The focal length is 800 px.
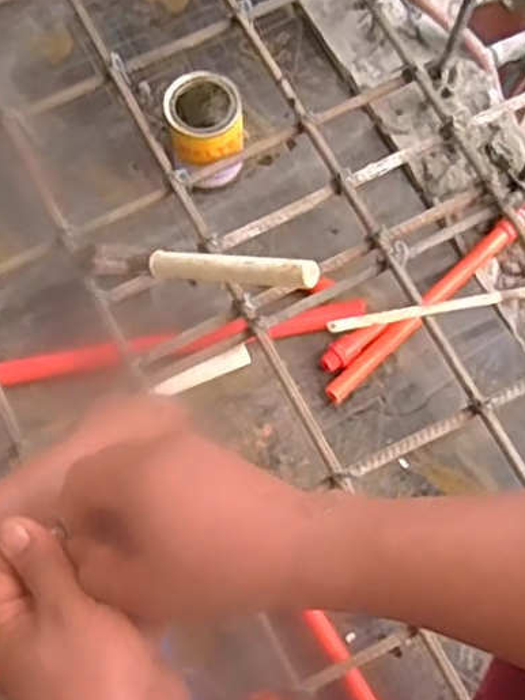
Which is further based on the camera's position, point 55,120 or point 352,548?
point 55,120

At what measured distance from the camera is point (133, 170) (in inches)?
39.99

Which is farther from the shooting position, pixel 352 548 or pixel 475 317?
pixel 475 317

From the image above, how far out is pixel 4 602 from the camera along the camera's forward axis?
40.2cm

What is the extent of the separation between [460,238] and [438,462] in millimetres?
271

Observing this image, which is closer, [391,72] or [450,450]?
[450,450]

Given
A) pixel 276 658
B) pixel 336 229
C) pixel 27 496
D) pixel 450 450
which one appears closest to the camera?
pixel 27 496

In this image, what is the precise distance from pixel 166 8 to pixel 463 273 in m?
0.572

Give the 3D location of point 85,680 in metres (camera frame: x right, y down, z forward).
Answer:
(-0.083, 0.154, 0.359)

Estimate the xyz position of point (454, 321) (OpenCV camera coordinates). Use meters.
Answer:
(0.221, -0.031, 0.931)

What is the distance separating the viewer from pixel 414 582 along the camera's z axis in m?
0.353

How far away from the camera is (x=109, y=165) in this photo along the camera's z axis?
1.012m

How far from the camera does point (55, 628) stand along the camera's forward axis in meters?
0.371

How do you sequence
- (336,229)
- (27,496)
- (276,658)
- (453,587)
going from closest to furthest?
(453,587) → (27,496) → (276,658) → (336,229)

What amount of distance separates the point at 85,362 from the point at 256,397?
0.196 m

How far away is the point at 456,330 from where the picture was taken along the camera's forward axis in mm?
925

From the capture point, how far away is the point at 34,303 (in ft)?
3.046

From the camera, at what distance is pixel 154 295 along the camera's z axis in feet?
3.101

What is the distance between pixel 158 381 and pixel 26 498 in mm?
375

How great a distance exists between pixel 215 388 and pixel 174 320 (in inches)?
4.92

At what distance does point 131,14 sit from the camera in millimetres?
1147

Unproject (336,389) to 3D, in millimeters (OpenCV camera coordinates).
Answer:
(82, 45, 889)

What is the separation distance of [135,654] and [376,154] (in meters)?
0.795
